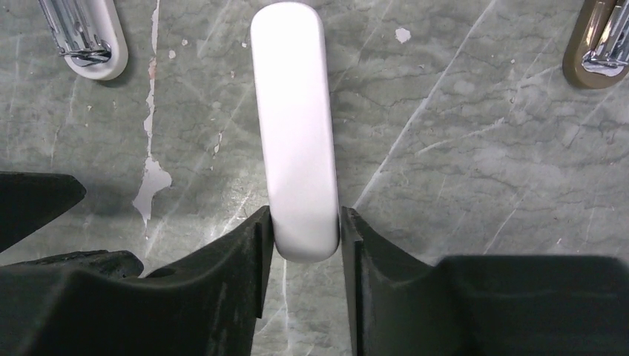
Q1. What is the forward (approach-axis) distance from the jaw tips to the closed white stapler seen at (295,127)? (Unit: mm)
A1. 13 millimeters

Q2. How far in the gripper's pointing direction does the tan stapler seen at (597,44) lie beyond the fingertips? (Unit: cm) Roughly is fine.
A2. 6 centimeters

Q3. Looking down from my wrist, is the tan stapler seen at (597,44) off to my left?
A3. no

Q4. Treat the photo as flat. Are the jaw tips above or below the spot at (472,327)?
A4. above

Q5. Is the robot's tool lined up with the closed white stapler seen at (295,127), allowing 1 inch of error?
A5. no

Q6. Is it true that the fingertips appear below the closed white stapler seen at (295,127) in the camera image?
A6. yes

